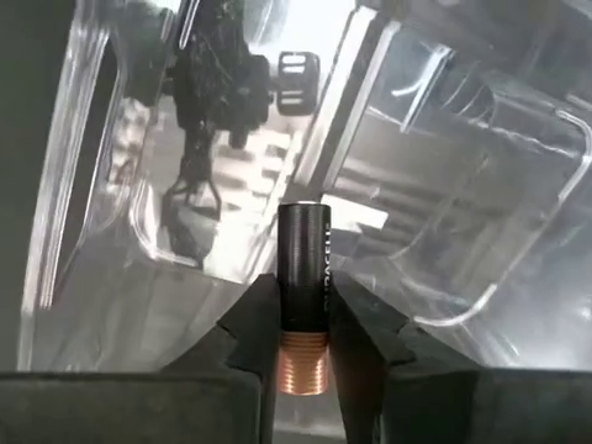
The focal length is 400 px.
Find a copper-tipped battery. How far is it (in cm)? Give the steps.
Pixel: (305, 216)
Opposite edges: (303, 202), (303, 395)
Size in pixels = 395 - 202 = 193 px
Physical size: about 4.5 cm
Distance = focal length * physical size / size in pixels = 400 * 4.5 / 193 = 9.3 cm
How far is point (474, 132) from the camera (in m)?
0.207
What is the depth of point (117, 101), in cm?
17.9
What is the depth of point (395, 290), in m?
0.254
